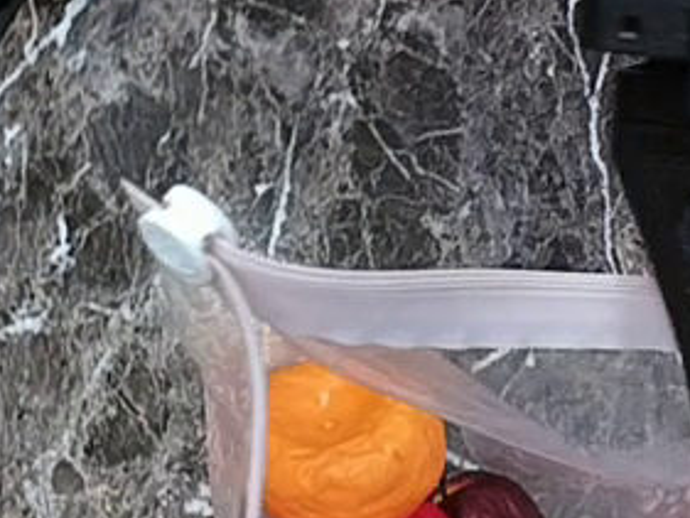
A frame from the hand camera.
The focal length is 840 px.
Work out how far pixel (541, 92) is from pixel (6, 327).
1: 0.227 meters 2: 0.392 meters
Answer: 2
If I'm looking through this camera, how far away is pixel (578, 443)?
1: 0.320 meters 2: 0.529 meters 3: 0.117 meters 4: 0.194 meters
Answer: 4
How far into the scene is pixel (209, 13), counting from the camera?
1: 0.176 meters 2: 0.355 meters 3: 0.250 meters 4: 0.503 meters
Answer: 4
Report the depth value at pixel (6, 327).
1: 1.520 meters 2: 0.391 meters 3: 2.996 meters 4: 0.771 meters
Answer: 2
